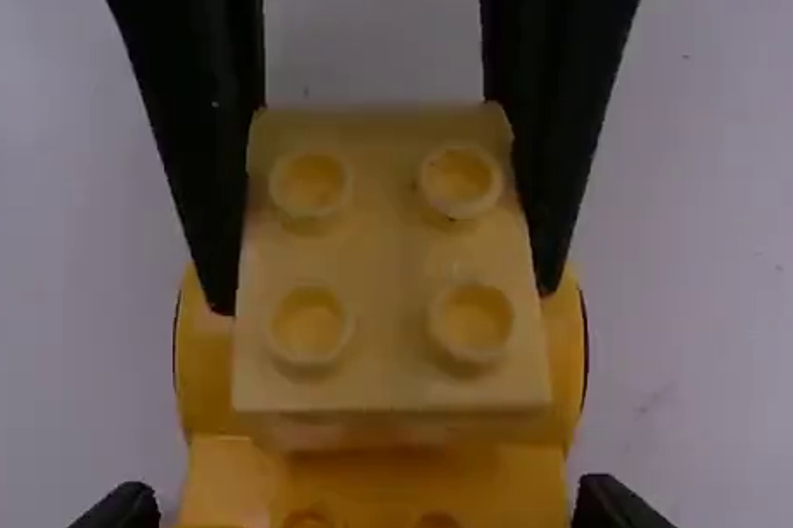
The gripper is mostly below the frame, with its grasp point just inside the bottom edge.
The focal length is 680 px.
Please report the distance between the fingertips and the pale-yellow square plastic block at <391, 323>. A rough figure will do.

0.04 m

